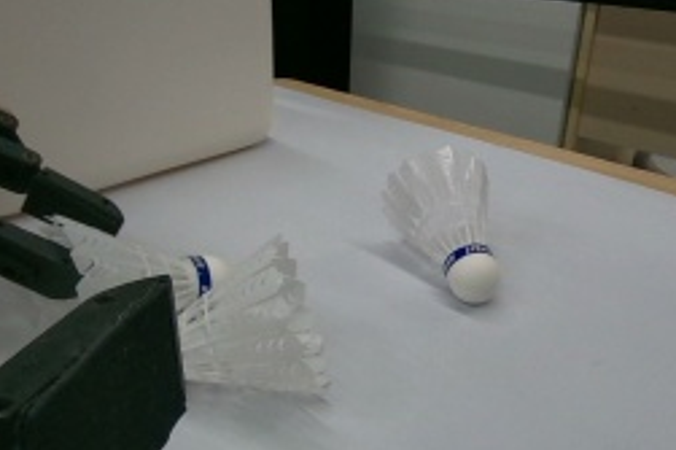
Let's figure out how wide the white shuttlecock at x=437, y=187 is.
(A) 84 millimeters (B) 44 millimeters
(B) 44 millimeters
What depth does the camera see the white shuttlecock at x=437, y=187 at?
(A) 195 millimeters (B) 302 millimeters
(B) 302 millimeters
